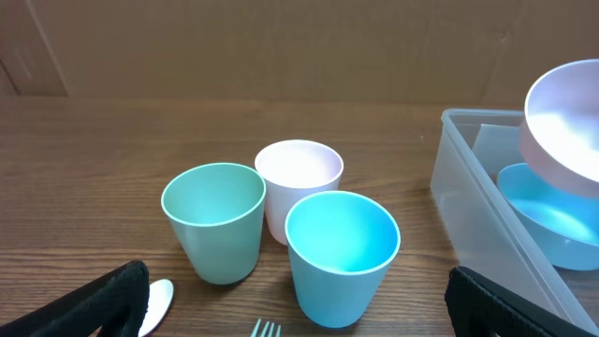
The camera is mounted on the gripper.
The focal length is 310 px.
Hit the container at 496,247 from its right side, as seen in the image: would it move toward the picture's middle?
Yes

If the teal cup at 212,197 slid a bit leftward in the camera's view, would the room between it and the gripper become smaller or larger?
Larger

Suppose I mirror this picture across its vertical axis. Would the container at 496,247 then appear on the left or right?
Left

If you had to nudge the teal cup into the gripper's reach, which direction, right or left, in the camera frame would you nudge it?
Right

